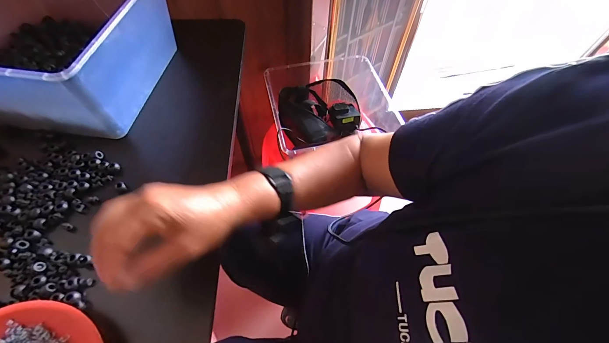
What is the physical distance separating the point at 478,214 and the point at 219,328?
98.8 cm

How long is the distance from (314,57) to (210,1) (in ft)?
1.158

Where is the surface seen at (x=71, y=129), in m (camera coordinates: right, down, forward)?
(-0.372, -0.067, 0.444)

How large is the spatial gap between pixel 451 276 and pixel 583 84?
0.148 metres

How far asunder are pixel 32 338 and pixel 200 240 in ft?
0.727

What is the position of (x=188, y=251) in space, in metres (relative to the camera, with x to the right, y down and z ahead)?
(-0.107, 0.074, 0.257)

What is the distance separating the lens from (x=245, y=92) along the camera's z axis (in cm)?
94.6

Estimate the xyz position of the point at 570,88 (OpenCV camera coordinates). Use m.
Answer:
(0.167, -0.052, 0.175)

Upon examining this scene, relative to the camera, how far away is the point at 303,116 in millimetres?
763

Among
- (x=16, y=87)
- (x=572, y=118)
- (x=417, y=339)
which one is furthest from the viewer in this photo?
(x=16, y=87)

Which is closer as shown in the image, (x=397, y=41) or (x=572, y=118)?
(x=572, y=118)

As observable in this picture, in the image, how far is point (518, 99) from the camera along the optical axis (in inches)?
7.72

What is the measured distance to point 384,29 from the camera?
3.054 feet

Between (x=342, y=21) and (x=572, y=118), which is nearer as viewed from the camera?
(x=572, y=118)

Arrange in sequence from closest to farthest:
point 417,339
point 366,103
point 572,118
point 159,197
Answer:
point 572,118 < point 417,339 < point 159,197 < point 366,103

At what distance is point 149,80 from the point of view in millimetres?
499

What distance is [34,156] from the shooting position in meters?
0.426

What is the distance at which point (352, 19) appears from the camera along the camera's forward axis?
0.812 meters

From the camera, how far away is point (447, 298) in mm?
202

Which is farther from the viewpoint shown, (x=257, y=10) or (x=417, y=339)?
(x=257, y=10)

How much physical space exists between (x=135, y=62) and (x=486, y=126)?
0.498m

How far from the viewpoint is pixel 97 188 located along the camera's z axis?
0.399 m

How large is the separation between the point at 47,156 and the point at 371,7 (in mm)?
849
